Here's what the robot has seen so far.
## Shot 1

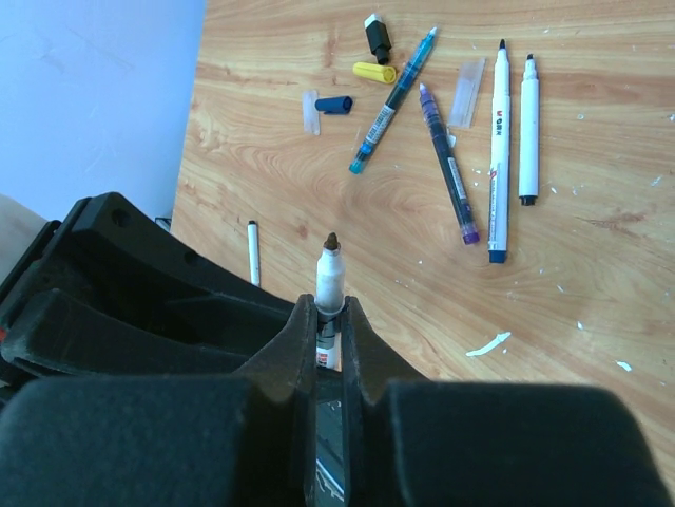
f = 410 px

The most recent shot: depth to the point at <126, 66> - 60.5 cm
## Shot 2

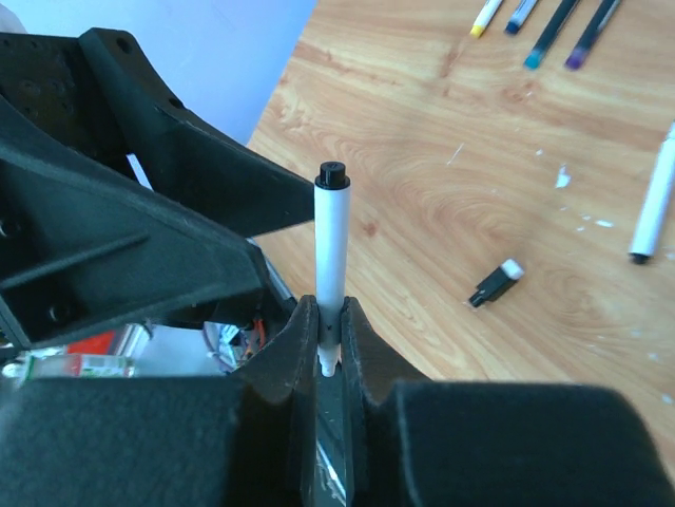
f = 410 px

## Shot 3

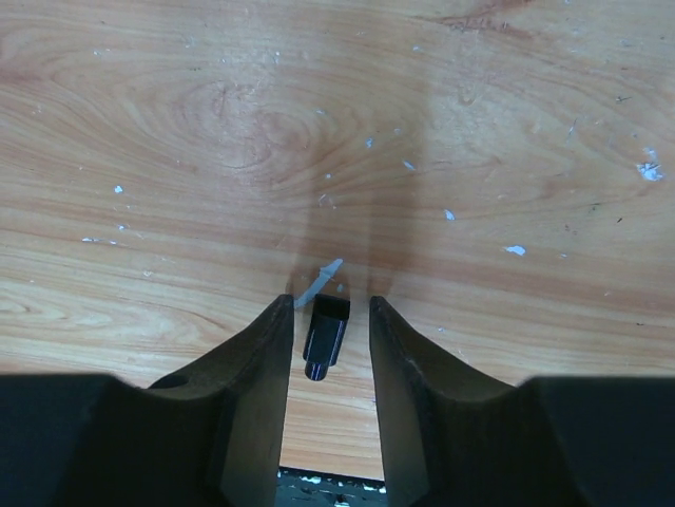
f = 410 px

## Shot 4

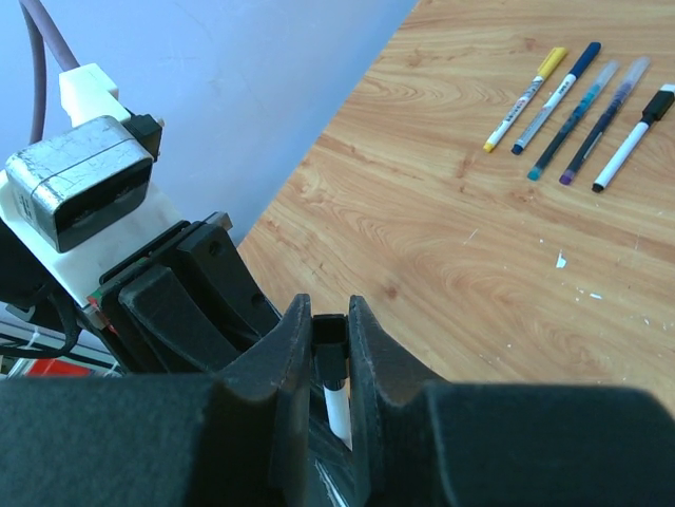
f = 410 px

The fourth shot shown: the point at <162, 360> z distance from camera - 17.7 cm
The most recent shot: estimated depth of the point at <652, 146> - 35.1 cm
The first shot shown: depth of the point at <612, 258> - 20.5 cm
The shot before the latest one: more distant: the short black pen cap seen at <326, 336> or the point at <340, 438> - The point at <340, 438>
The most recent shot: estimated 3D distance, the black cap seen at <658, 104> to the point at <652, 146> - 3.8 cm
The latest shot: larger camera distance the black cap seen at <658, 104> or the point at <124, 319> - The black cap seen at <658, 104>
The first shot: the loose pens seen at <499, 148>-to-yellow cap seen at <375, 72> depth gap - 7.6 cm
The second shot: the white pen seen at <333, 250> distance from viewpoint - 12.2 cm
